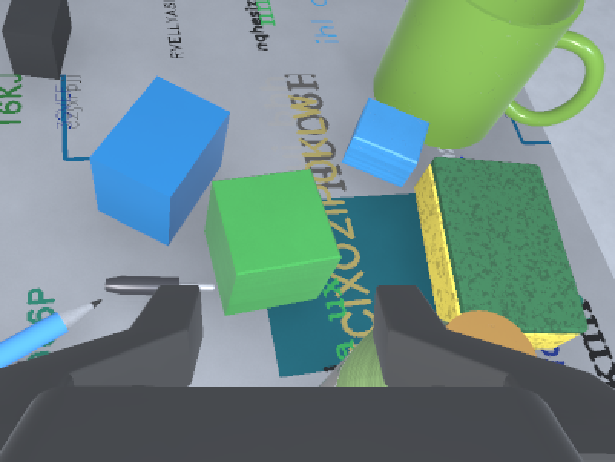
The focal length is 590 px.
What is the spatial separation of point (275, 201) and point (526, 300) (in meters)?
0.140

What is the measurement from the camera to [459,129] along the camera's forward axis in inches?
14.75

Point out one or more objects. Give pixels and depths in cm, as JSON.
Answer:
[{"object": "block", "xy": [269, 240], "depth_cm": 26.9}, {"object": "mug", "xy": [477, 49], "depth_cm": 32.2}, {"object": "sponge", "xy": [497, 247], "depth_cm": 32.0}, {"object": "plug", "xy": [147, 284], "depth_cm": 28.8}]

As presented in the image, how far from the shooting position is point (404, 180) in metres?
0.359

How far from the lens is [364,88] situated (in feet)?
1.318

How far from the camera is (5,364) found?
256 millimetres

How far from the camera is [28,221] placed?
0.300 m

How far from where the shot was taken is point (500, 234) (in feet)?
1.066

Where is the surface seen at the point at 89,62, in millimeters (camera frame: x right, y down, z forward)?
(-134, -103, 360)

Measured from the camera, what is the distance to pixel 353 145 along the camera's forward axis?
1.145ft

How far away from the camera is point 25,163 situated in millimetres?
316

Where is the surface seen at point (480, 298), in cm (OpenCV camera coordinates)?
(8.8, 3.4, 30.1)
